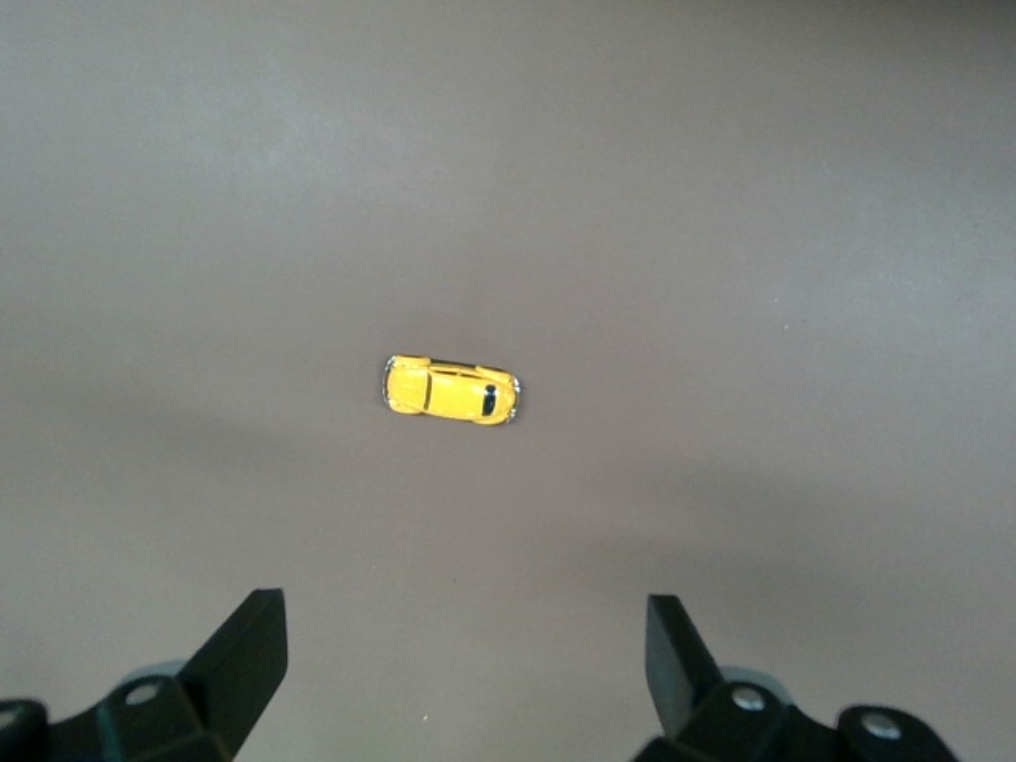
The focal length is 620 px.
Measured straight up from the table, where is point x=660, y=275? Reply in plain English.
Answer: It's 0.0 cm up.
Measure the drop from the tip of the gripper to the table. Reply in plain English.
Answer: I'd estimate 36.4 cm.
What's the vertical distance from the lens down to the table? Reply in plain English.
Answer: The camera is at 51.5 cm.
